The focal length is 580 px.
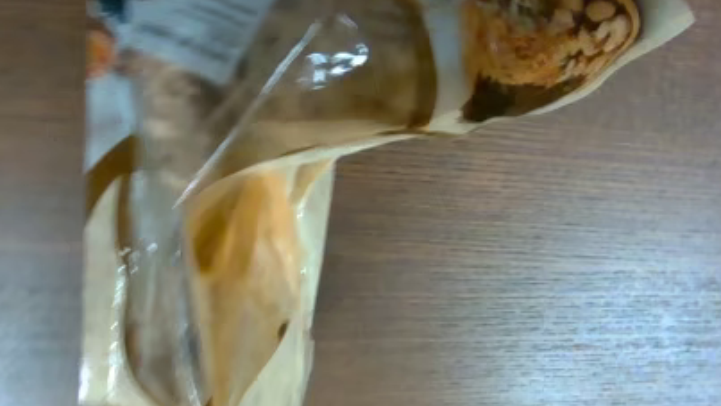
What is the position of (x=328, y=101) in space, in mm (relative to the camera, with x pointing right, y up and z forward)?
(-7, 21, 121)

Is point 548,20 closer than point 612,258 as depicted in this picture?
Yes

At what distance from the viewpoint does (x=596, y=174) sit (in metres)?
0.206

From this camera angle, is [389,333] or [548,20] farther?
[389,333]

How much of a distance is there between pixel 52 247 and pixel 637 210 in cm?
20.3

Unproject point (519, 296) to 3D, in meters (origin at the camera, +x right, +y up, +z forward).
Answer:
(0.058, -0.035, 0.217)

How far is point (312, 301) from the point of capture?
0.202 metres

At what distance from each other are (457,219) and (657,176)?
71mm

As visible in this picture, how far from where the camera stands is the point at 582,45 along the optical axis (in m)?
0.100

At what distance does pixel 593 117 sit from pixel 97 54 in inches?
6.20

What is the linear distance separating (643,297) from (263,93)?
0.565 ft

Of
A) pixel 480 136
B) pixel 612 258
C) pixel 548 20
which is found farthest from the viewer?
pixel 612 258

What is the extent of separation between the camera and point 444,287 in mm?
211

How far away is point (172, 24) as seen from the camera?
0.438 feet

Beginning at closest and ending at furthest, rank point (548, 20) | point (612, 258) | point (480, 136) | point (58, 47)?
point (548, 20), point (58, 47), point (480, 136), point (612, 258)

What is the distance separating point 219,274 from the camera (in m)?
0.138

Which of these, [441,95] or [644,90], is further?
[644,90]

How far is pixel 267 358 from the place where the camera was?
159 mm

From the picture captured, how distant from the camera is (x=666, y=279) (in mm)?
223

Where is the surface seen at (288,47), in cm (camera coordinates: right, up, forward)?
(-1.5, 3.2, 12.2)

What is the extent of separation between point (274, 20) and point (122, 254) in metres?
0.100

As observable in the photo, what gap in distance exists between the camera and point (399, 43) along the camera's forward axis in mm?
114
